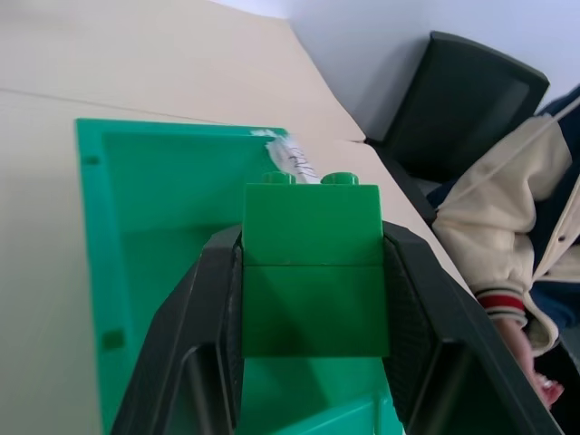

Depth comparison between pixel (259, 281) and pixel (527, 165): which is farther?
pixel (527, 165)
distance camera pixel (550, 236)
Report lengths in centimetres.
54.3
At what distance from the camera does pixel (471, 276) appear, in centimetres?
53.1
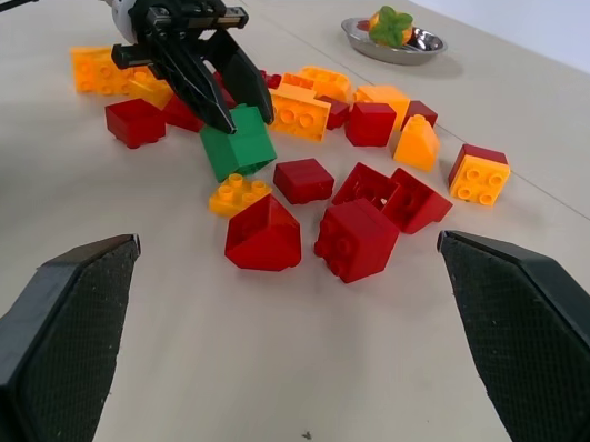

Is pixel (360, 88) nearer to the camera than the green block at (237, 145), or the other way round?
green block at (237, 145)
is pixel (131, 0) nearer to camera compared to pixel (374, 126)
Yes
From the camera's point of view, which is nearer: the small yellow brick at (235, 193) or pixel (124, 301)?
pixel (124, 301)
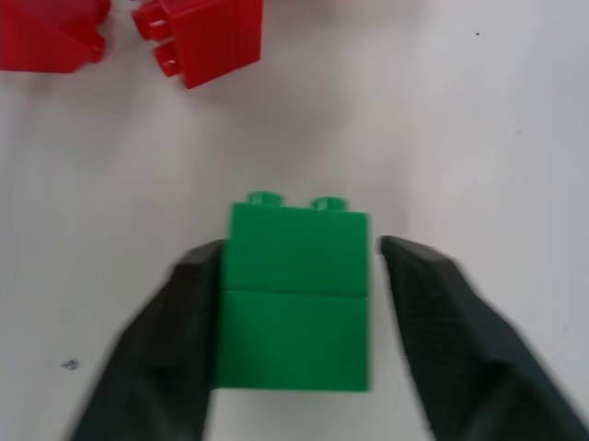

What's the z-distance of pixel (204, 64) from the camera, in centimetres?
11.9
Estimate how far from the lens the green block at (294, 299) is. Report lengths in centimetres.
8.2
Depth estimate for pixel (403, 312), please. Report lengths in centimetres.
8.6
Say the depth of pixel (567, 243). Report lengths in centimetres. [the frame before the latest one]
30.4
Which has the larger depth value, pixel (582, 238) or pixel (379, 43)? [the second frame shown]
pixel (379, 43)
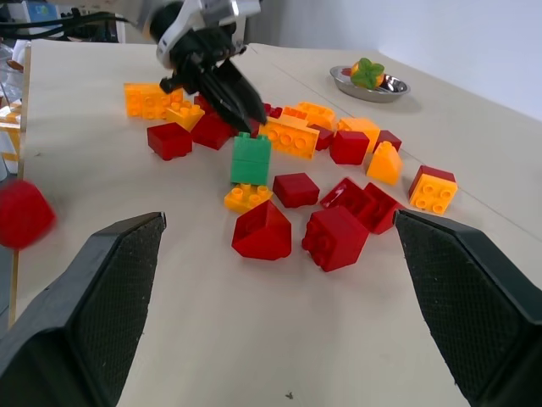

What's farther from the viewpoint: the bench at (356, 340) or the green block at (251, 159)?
green block
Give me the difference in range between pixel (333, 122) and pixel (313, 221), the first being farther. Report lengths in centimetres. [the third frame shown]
4.0
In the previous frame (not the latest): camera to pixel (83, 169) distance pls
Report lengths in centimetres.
11.4
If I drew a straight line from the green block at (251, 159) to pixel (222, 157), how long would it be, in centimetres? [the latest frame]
6.4
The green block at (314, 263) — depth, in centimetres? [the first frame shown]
8.0
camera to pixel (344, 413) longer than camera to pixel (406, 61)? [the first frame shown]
No
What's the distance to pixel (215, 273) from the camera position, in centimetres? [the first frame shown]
6.9
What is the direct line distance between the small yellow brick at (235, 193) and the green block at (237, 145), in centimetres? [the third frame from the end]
3.0
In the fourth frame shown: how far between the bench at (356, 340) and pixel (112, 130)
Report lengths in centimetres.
30.5
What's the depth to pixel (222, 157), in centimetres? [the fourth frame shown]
33.3
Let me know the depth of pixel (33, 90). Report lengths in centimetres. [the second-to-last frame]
11.8
